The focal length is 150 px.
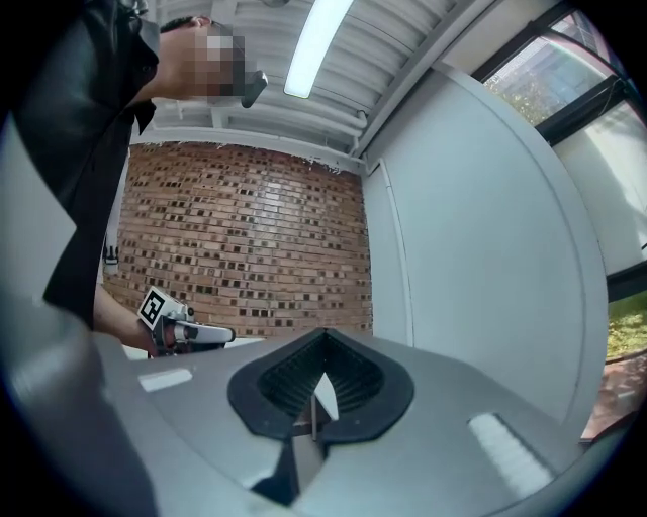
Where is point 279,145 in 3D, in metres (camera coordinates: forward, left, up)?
(1.333, 0.481, 1.113)

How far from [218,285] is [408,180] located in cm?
150.7

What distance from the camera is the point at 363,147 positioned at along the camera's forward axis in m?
1.511

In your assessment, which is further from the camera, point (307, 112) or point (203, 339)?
point (307, 112)

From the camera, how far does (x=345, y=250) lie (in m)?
1.288

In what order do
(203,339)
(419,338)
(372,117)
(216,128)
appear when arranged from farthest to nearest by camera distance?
(372,117) → (216,128) → (419,338) → (203,339)

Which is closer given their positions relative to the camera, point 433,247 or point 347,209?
point 433,247

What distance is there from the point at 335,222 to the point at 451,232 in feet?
2.930

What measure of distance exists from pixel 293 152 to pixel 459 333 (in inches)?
76.06

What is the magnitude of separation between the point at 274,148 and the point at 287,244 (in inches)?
41.05

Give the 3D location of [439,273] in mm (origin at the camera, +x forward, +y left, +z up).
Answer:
(727, -616, -100)

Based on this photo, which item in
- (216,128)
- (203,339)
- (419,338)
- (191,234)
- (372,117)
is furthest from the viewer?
(372,117)

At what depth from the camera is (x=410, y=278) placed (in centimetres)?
91.3

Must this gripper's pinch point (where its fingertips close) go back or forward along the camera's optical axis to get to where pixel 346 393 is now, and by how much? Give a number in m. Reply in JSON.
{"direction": "back", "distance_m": 0.031}

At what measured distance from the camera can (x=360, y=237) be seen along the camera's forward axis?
138.5cm

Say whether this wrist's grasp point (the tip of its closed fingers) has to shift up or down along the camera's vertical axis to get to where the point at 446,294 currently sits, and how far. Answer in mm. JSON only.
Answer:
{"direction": "down", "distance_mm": 153}

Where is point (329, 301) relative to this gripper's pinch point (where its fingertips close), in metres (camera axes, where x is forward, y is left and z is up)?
(1.014, -0.024, -0.296)

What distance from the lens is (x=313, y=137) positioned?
1596mm

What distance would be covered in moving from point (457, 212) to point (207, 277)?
153.1 centimetres

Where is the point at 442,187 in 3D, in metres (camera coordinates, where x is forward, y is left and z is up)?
(0.725, -0.672, 0.394)

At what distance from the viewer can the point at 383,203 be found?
4.085 feet

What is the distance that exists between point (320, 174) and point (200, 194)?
1.100m

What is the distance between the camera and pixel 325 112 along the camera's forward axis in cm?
108.7

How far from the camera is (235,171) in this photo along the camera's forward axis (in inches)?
43.88

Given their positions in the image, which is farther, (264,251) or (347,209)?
(347,209)

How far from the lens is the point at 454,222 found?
0.660 meters

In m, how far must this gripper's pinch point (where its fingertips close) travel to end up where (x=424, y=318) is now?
0.935
